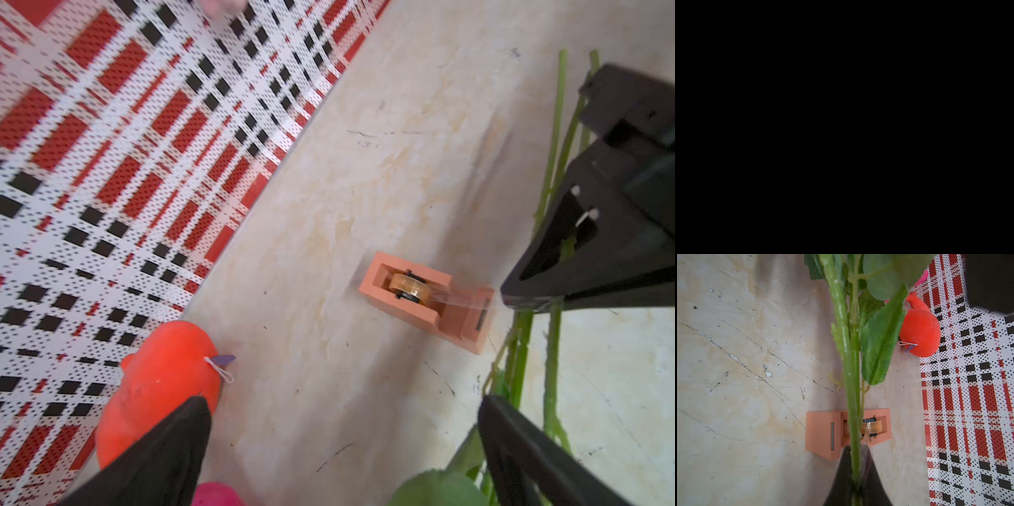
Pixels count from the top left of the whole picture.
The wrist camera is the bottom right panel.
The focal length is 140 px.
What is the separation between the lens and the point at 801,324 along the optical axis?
207mm

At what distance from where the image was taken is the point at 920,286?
57.2cm

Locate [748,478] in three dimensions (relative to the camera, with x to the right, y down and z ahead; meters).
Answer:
(-0.096, 0.092, 0.149)

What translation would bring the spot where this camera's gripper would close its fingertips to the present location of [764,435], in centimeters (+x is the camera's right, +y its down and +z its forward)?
(-9.6, 0.7, 6.6)

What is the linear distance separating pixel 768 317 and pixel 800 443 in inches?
6.02

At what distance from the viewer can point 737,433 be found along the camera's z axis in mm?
148

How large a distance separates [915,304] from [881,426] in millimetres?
400

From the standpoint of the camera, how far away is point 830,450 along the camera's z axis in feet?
0.494

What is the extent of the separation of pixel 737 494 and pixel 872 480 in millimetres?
148

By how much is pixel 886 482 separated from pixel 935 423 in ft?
0.959

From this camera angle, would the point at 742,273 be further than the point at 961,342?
No

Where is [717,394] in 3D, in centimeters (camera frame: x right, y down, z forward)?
(-12.0, 1.3, 14.2)

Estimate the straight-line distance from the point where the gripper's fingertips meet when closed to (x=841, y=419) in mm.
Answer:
69

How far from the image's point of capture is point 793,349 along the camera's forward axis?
19.4 cm

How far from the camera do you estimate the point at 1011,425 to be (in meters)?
0.330

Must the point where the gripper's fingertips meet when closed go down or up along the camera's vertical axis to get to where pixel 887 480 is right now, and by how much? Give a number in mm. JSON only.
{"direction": "down", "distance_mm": 145}

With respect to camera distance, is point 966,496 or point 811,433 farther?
point 966,496

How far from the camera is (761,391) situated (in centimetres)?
16.5

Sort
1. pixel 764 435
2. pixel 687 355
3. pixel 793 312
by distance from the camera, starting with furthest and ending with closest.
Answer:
pixel 793 312, pixel 764 435, pixel 687 355

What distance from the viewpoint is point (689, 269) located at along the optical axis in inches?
5.49

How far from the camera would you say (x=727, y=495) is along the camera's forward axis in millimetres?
138

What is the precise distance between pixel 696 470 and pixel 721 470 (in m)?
0.016

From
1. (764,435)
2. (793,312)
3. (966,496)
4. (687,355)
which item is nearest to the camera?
(687,355)

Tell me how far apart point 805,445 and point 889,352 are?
0.166m

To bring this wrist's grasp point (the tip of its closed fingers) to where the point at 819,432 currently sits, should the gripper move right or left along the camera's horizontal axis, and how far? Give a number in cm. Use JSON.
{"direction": "left", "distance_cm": 3.7}

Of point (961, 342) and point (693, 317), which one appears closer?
point (693, 317)

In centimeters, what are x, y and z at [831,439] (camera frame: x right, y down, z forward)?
(-1.4, 5.8, 15.3)
